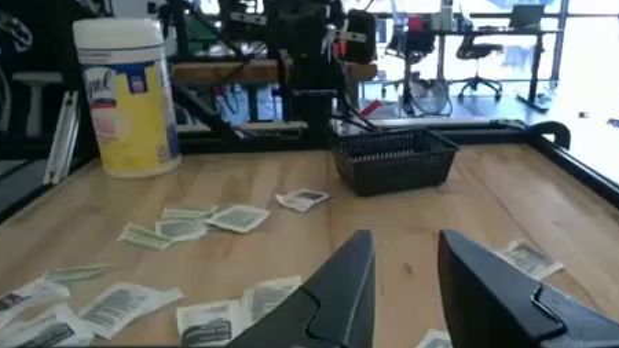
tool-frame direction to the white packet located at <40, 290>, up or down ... down
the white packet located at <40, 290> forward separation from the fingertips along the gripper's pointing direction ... 9.0 in
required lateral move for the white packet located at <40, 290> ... left
